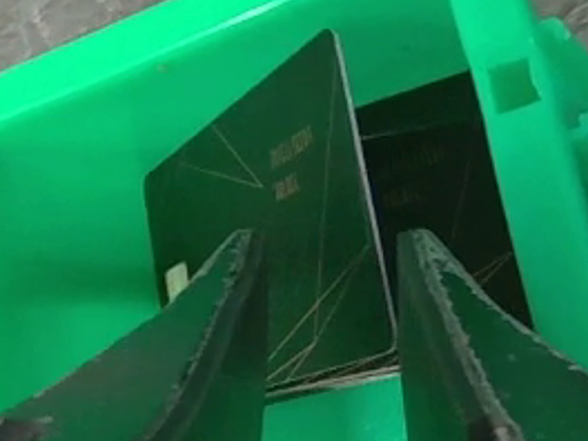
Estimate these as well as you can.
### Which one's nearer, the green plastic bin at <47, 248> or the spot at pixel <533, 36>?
The spot at pixel <533, 36>

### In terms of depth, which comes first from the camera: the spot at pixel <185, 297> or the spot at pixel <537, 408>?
The spot at pixel <537, 408>

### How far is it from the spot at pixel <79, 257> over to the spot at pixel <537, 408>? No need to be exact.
13 centimetres

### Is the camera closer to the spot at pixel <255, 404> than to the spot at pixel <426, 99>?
Yep

